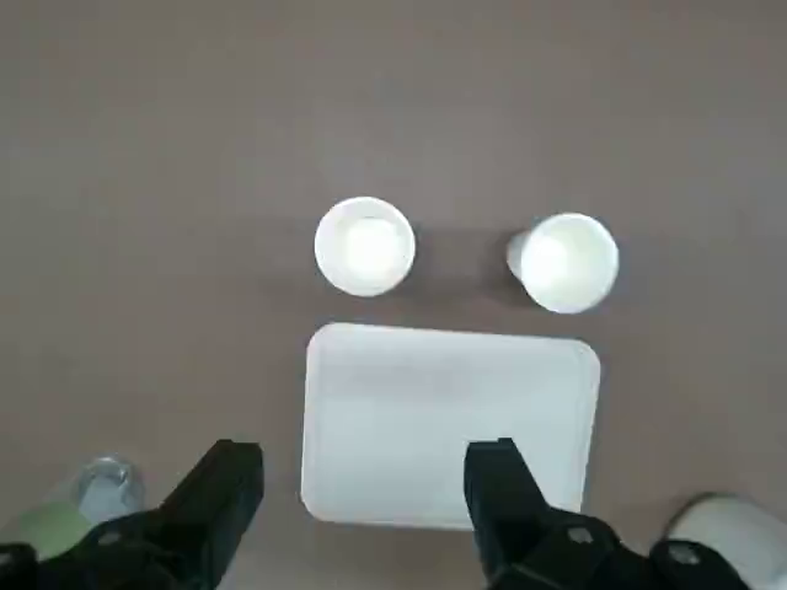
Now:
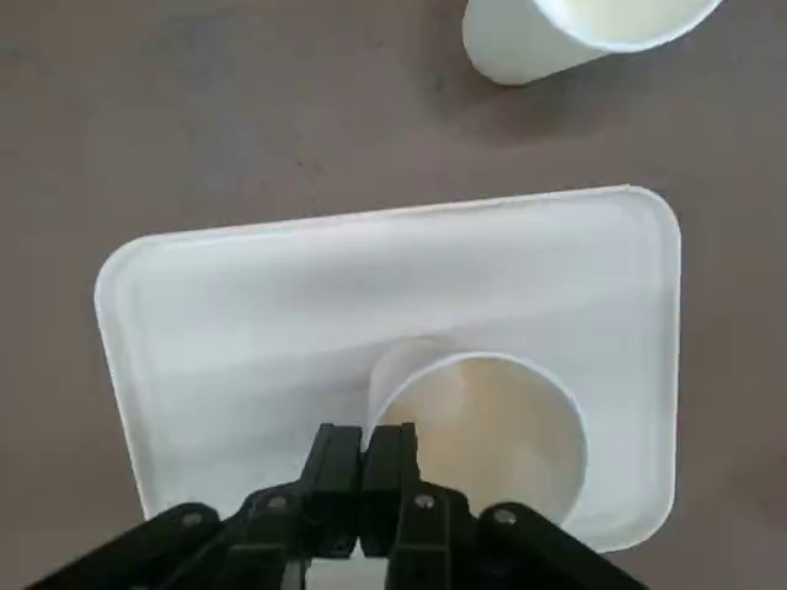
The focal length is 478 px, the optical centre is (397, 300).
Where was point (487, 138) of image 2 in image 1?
[510, 304]
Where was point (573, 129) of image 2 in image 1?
hidden
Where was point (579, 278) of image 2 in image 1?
[546, 381]
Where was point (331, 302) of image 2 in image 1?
[417, 370]
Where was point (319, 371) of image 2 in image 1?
[404, 403]
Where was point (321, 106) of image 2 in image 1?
[432, 276]
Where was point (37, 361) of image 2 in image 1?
[269, 371]
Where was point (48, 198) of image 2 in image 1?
[296, 296]
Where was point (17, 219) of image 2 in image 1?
[280, 303]
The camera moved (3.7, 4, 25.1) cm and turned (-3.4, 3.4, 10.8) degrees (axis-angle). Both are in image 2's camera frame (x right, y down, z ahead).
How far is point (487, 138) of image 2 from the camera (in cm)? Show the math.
In image 1: (510, 304)
Lens distortion: small
With the camera's turn undone = (510, 304) rotated by (3.4, -3.4, -10.8) degrees = (477, 257)
Parallax in y = 257 - 138 = 119 px
Pixels from centre = 257 - 300 = -43 px
Depth = (focal length × move down - pixels from centre × move ahead) / parallax = (478 × 4 - (-43) × 25.1) / 119 = (1912 - (-1079.3)) / 119 = 2991.3 / 119 = 25.1 cm
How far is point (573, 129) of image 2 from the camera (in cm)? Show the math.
In image 1: hidden, so can't triangulate
Depth ≈ 25.0 cm
